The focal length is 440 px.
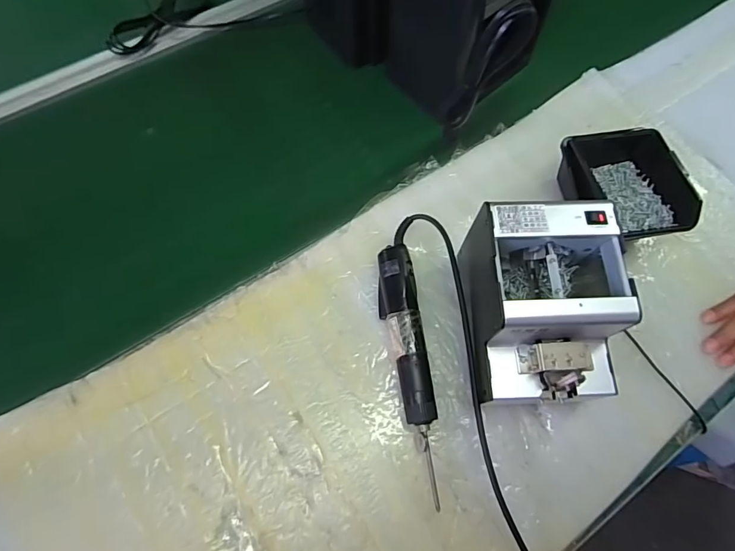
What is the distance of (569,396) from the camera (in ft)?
1.399

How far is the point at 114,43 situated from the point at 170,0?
0.376 ft

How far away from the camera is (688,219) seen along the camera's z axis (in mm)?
500

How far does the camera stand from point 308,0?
680 millimetres

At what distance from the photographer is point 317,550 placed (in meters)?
0.440

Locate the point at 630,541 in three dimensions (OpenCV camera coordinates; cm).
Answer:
(65.9, 66.5, 108.0)

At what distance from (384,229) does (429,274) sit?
0.081 metres

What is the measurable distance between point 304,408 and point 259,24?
1.930 ft

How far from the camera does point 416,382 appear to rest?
18.46 inches

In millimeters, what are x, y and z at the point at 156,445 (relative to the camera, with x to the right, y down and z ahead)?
(-219, 177, 473)

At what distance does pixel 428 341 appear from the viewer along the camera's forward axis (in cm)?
51.3

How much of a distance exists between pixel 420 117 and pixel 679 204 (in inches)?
13.92

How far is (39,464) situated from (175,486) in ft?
0.451

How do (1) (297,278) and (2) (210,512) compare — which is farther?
(1) (297,278)

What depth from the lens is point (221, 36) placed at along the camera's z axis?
681mm

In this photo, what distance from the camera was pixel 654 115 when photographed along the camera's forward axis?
2.112 ft

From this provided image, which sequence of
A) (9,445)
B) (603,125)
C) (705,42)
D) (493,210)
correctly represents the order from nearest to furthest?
(493,210), (9,445), (603,125), (705,42)

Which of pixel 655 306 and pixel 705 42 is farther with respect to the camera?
pixel 705 42

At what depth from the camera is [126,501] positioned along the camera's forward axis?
45.3 centimetres

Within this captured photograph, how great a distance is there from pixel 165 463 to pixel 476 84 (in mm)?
519

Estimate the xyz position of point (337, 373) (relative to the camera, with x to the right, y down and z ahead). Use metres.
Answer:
(-0.033, 0.109, 0.496)

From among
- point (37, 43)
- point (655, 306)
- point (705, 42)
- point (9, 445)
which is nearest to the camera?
point (9, 445)

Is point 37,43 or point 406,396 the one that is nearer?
point 406,396
